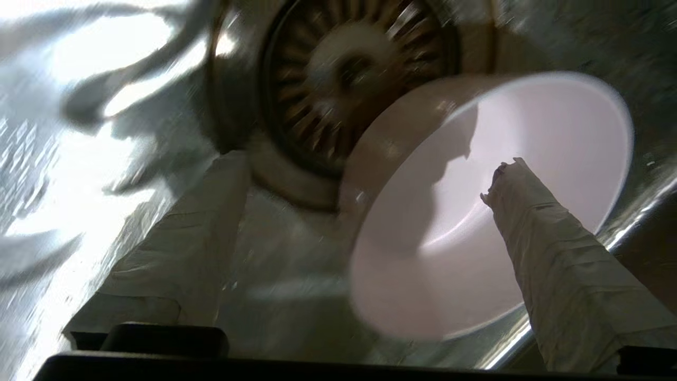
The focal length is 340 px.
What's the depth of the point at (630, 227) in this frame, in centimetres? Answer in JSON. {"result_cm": 23.8}
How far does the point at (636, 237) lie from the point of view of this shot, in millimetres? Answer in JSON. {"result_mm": 238}
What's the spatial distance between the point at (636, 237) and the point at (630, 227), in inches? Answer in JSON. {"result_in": 0.3}
